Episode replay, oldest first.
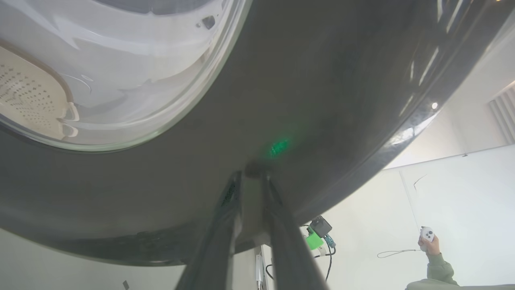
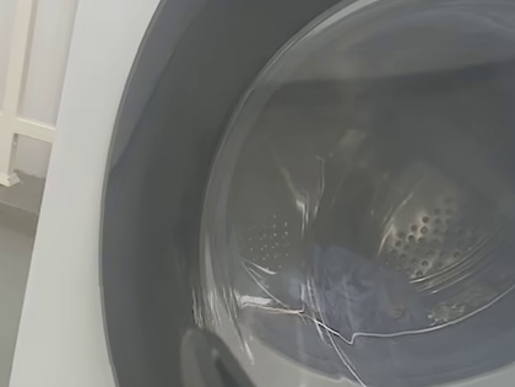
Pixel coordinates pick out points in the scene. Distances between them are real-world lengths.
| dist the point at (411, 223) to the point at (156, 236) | 21.2 cm |
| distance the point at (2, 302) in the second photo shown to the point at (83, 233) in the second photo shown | 57.1 cm |
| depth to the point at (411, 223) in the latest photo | 54.9 cm |
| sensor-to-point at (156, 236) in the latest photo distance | 49.0 cm |
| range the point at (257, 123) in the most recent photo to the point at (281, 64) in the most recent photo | 5.0 cm |
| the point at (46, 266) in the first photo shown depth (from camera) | 37.1 cm |
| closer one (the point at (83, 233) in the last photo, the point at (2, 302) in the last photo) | the point at (83, 233) in the last photo |
